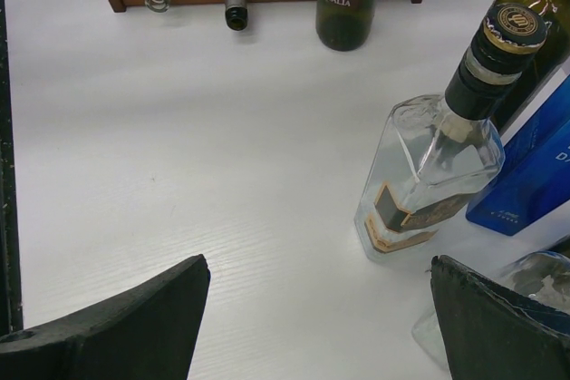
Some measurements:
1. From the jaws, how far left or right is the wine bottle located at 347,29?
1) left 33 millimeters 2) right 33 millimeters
2
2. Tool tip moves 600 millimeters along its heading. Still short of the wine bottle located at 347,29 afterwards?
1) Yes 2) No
2
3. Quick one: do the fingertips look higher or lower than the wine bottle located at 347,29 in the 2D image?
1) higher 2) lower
2
